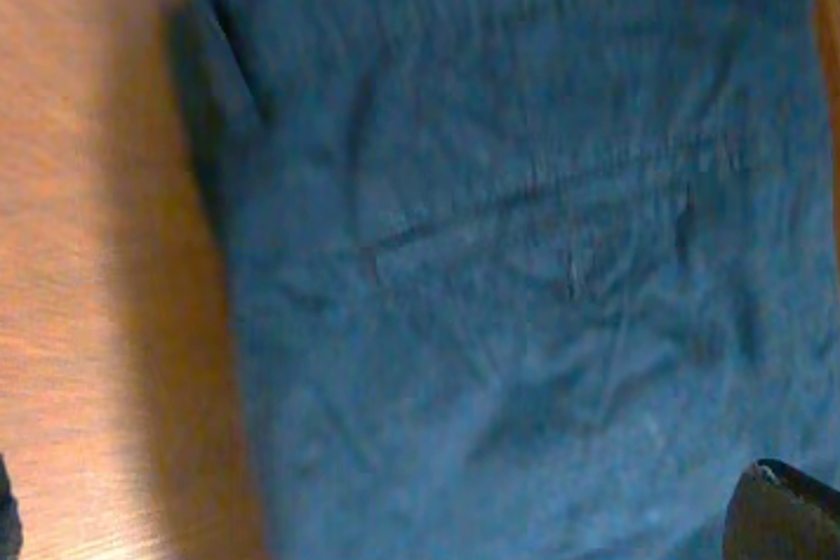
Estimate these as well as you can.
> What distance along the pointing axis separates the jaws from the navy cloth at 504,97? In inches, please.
approximately 6.7 in
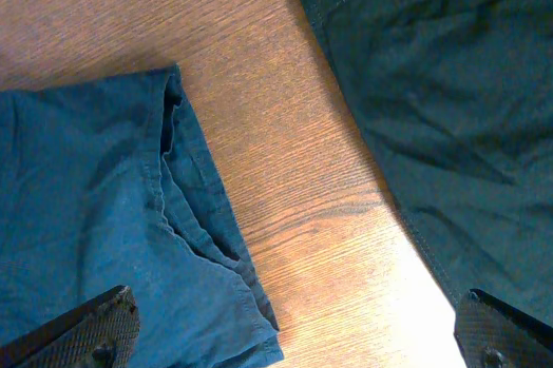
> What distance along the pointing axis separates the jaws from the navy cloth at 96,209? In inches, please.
approximately 6.8 in
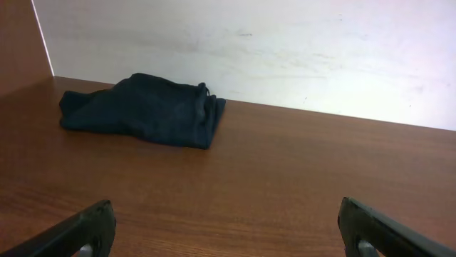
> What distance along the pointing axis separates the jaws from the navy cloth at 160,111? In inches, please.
approximately 13.8 in
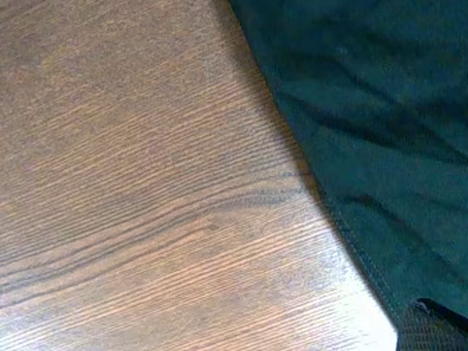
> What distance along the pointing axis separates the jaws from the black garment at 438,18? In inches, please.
approximately 7.2 in
